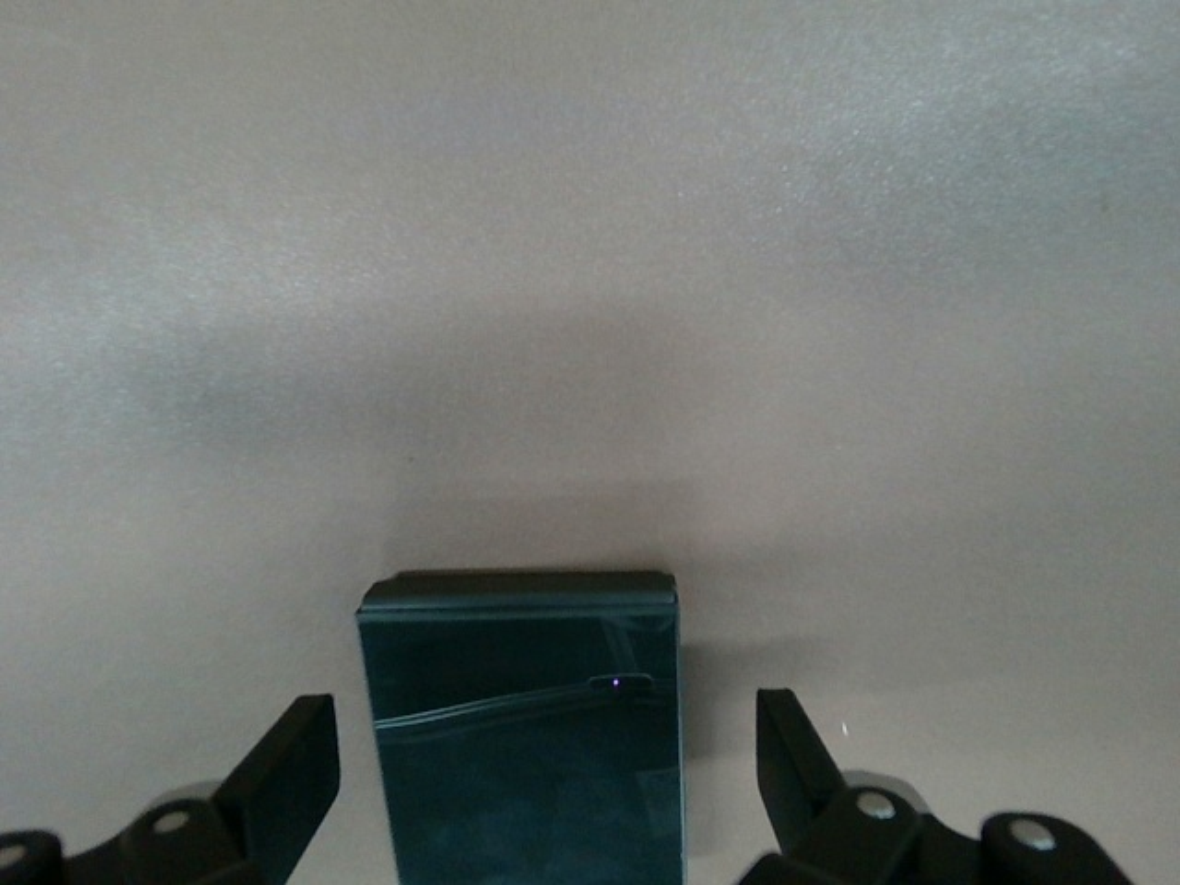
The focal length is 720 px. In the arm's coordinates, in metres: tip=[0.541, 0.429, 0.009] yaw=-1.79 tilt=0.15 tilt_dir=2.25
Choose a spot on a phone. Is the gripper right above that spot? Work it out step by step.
Phone: pixel (517, 793)
Going straight down, the gripper lands at: (547, 705)
Error right in the picture ≈ -0.006 m
Error up in the picture ≈ -0.018 m
Picture right, in the arm's axes = (cos(yaw), sin(yaw)) = (cos(-1.79), sin(-1.79)) = (-0.217, -0.976)
Picture up, in the arm's axes = (-sin(yaw), cos(yaw)) = (0.976, -0.217)
Move = error right × picture right + error up × picture up = -0.006 × (-0.217, -0.976) + (-0.018) × (0.976, -0.217) = (-0.016, 0.010) m
Target = tip + move = (0.541, 0.429) + (-0.016, 0.010) = (0.525, 0.439) m
Length of the move = √((-0.016)² + 0.010²) = 0.019 m
Lined up (within 0.02 m)? 0.019 < 0.02, so yes
